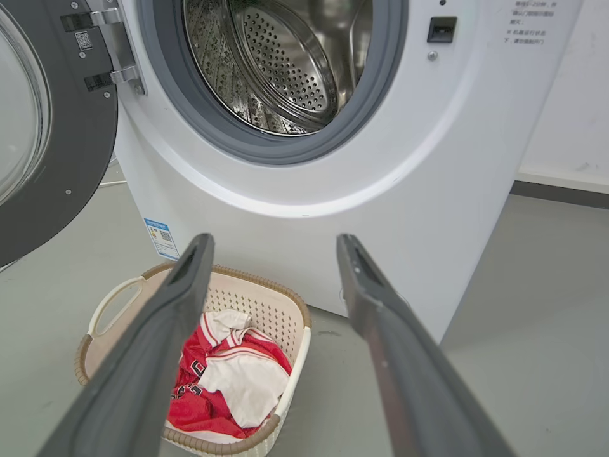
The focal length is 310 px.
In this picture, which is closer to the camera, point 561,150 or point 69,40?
point 69,40

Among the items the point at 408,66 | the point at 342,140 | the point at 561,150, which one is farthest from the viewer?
the point at 561,150

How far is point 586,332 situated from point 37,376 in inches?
39.79

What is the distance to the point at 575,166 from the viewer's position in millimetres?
848

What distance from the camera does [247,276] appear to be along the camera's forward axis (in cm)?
50.3

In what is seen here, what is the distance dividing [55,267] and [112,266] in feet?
0.542

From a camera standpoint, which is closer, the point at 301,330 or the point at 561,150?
the point at 301,330

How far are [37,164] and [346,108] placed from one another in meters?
0.412

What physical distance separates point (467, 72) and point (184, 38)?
1.259 feet

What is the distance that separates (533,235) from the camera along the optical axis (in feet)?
2.661

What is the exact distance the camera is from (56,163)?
398mm

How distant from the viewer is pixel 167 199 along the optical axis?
0.570 metres

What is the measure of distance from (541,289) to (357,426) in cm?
48.1

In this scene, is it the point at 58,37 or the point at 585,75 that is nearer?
the point at 58,37

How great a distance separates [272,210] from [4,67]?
381 millimetres

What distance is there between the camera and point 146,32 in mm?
402

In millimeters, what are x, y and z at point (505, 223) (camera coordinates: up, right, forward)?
(14, 503, 845)

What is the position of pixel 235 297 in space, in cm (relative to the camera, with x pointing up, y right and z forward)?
(-11.9, -12.1, 54.0)

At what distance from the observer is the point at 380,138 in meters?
0.381

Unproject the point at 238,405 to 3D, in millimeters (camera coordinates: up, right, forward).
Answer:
(-251, -95, 439)

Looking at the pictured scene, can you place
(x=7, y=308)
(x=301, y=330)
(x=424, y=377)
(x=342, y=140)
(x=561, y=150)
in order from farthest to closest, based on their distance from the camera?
(x=561, y=150), (x=7, y=308), (x=301, y=330), (x=342, y=140), (x=424, y=377)

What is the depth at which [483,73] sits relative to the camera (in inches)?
11.54

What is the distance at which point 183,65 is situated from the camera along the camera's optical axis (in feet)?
1.480
